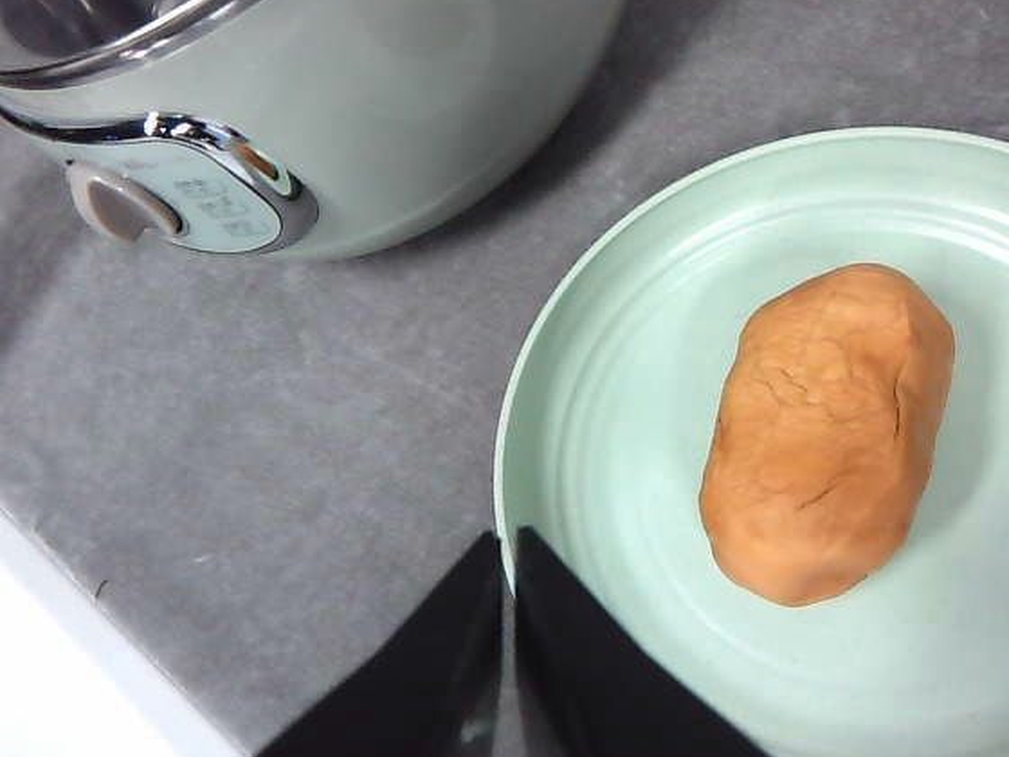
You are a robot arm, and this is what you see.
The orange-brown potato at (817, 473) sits 7.5 inches from the camera.
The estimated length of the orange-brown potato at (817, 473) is 3.4 inches.
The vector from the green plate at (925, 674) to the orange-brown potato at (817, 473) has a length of 2.8 inches.
